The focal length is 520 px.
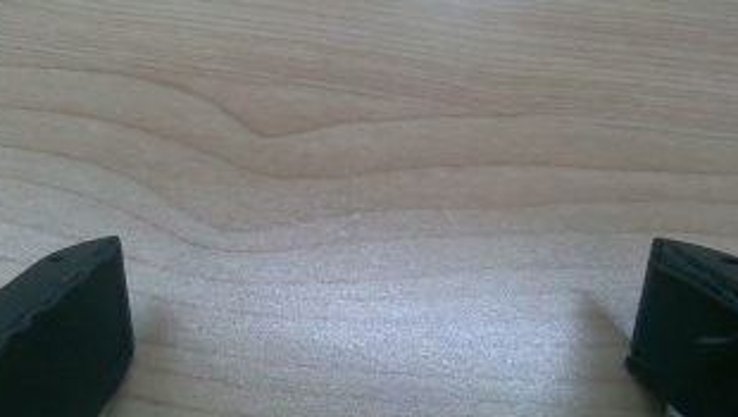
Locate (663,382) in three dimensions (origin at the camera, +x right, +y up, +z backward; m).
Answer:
(0.046, -0.028, -0.084)

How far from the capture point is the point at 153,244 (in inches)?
4.12

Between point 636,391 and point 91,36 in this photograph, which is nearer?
point 636,391

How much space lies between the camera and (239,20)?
13.5 centimetres

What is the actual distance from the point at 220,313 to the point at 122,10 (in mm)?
90

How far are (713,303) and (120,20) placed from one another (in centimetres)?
14.2

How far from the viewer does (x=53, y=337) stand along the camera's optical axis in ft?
0.203

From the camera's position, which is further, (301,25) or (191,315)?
(301,25)

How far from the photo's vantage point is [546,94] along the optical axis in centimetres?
12.8

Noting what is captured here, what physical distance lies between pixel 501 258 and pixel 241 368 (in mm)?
56

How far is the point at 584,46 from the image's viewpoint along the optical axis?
136mm

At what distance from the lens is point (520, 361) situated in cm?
9.9

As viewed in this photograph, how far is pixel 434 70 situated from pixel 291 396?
84mm

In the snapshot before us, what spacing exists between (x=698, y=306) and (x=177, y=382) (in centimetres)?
8.5

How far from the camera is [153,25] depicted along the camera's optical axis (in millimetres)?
133

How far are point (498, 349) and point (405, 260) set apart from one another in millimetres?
25

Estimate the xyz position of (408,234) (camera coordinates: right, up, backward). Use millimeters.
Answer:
(8, -6, -110)

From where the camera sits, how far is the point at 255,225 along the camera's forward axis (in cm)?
10.8

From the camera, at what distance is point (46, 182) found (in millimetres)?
110

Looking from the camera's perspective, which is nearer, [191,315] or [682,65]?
[191,315]

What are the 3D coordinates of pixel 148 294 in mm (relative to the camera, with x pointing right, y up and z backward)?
(-44, -17, -100)
